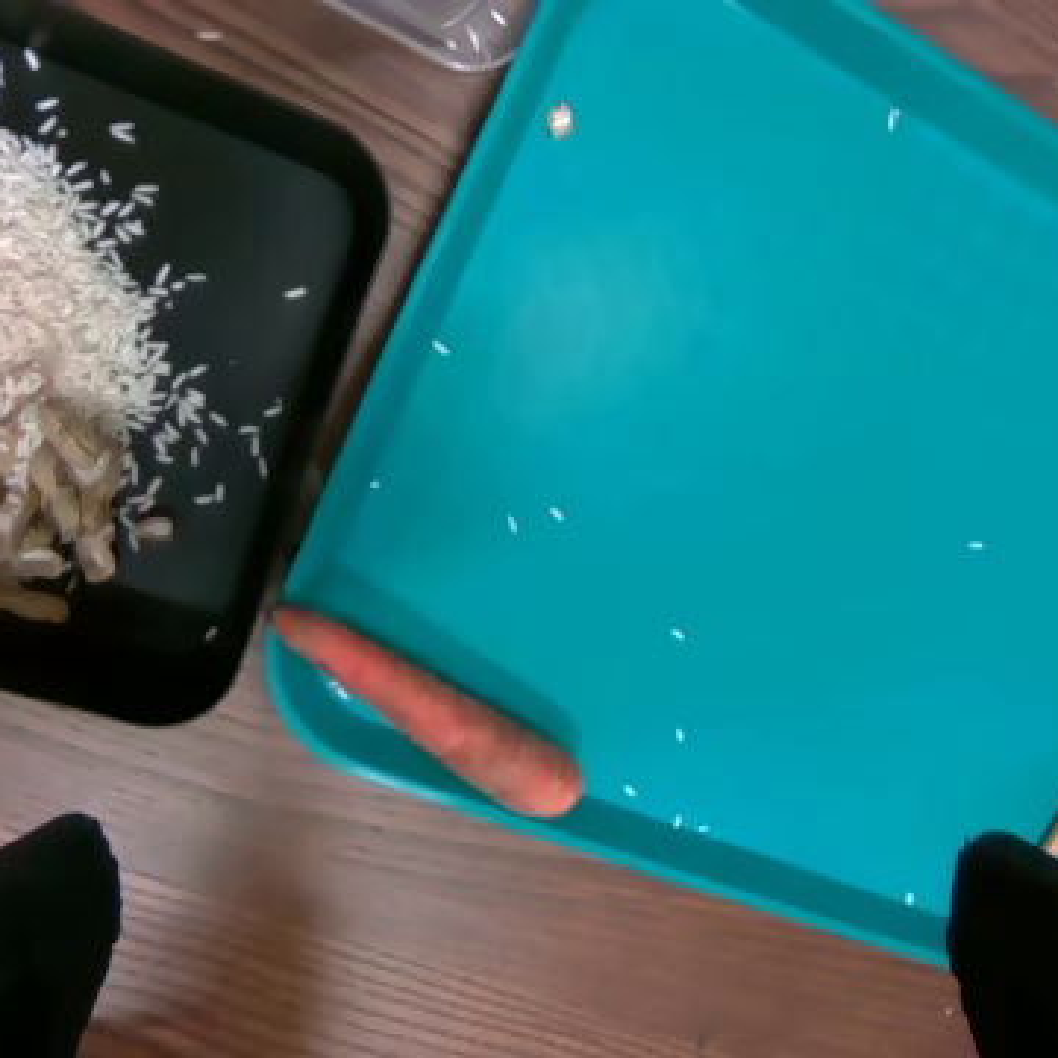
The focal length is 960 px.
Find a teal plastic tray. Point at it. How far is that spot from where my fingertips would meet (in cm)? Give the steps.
Where the fingertips would meet: at (529, 870), depth ≈ 9.5 cm
Teal plastic tray: at (839, 386), depth ≈ 34.2 cm
Ahead = object depth - fingertip depth = 34.2 - 9.5 = 24.7 cm
Right of the fingertips ≈ 10.8 cm
Down from the fingertips ≈ -8.6 cm
Distance = √(ahead² + right² + down²) = √(24.7² + 10.8² + (-8.6)²) = 28.3 cm
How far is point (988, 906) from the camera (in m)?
0.09
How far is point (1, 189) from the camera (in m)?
0.28
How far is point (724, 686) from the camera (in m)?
0.36
